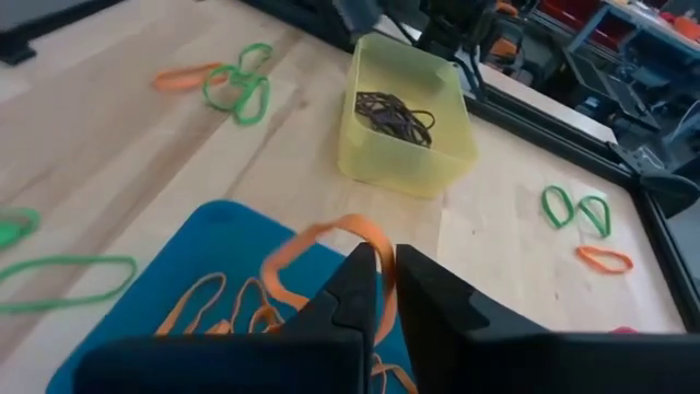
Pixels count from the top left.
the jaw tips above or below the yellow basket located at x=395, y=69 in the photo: below
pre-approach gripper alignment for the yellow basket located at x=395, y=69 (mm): right 44 / up 51
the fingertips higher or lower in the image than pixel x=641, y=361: higher
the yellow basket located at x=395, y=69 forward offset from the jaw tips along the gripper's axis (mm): 384
